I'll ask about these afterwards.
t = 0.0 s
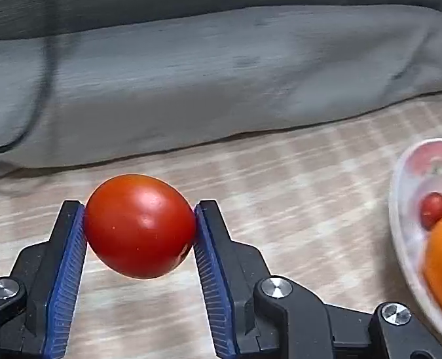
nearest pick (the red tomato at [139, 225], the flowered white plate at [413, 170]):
the red tomato
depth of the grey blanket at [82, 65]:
20 cm
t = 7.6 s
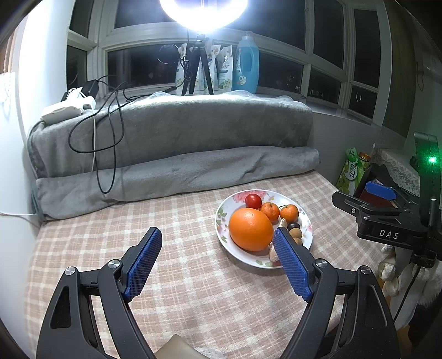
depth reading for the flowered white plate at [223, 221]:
29 cm
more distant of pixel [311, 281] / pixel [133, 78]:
pixel [133, 78]
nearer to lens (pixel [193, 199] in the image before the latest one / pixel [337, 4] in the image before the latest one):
pixel [193, 199] in the image before the latest one
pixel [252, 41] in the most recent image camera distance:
54 cm
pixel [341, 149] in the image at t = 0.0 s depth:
31 cm
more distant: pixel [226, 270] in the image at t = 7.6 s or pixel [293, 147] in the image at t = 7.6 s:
pixel [293, 147] in the image at t = 7.6 s
